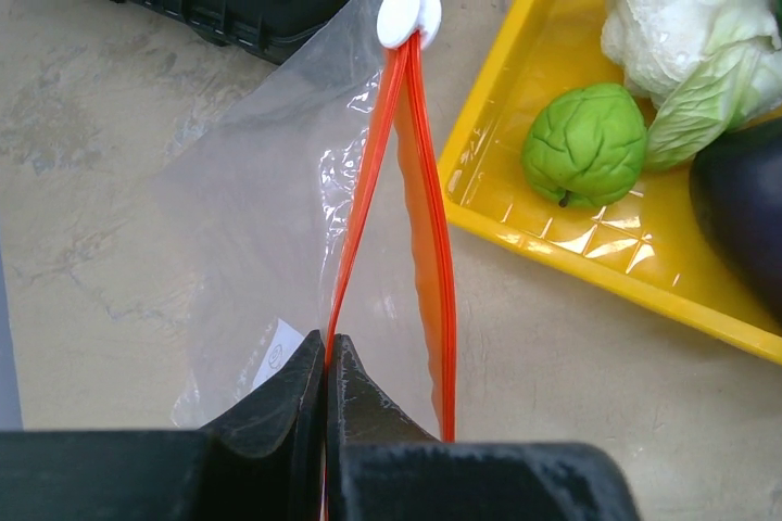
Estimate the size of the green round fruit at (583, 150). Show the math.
Real span ~ 7.0 cm
Edge pixels: (583, 87), (583, 207)
Apparent span = 207 - 87 = 120 px
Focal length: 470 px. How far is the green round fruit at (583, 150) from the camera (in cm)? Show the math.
Distance from the camera = focal length * real span / apparent span = 470 * 7.0 / 120 = 27.4 cm
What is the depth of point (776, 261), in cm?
23.4
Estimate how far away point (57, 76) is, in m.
0.432
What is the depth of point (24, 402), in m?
0.407
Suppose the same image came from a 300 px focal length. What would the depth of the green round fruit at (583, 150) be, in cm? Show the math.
Distance from the camera = focal length * real span / apparent span = 300 * 7.0 / 120 = 17.5 cm
